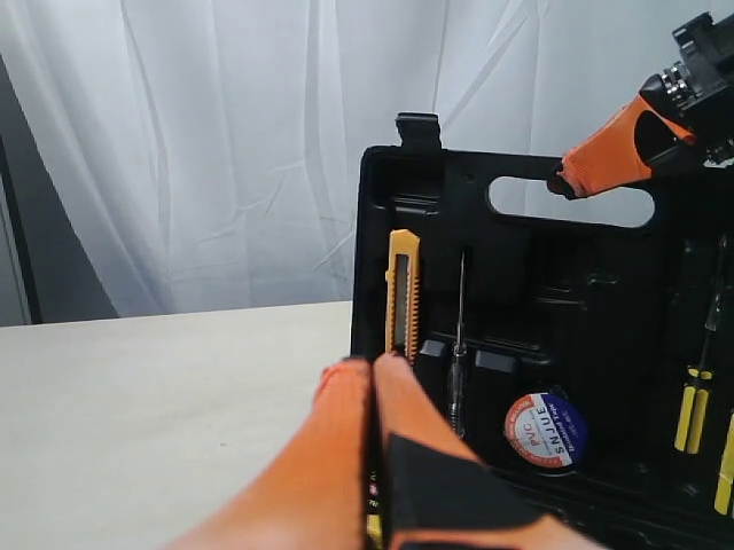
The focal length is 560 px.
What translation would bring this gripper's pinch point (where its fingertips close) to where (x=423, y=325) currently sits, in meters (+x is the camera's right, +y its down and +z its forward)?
(0.033, 0.014, 0.215)

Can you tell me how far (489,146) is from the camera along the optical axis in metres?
0.69

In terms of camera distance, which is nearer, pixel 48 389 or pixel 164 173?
pixel 48 389

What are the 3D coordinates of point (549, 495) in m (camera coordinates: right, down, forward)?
(0.102, 0.136, 0.315)

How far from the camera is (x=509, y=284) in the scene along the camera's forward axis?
12.19 inches

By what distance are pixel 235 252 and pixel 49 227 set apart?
0.773 feet

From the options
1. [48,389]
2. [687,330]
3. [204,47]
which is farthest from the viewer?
[204,47]

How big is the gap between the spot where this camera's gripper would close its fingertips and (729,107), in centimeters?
18.7

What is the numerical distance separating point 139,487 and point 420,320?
21.8cm

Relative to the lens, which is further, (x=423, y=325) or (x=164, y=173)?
(x=164, y=173)

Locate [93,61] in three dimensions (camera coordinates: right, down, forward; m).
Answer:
(-0.291, -0.202, 0.612)

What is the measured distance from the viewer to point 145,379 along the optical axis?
0.50 meters

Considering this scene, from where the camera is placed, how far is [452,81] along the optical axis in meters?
0.66

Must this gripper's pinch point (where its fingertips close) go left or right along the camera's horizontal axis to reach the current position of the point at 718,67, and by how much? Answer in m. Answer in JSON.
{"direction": "right", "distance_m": 0.132}

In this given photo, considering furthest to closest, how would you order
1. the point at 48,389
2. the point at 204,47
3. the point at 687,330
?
1. the point at 204,47
2. the point at 48,389
3. the point at 687,330

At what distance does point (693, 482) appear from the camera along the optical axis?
29.8 cm

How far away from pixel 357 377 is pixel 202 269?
644 mm

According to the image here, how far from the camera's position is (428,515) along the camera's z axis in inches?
2.49

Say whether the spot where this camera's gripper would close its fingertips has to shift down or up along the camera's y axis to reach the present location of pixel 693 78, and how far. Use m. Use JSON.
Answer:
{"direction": "up", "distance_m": 0.098}

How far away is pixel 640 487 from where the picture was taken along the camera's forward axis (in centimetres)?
30.8

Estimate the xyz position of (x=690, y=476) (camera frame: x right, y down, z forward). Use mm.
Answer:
(170, 118, 298)

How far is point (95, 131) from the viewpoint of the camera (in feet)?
2.10

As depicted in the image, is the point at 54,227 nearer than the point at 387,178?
No

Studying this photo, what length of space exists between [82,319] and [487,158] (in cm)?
65.6

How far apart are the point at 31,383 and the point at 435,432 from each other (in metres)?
0.51

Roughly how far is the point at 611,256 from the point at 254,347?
36.6cm

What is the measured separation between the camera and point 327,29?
0.62 metres
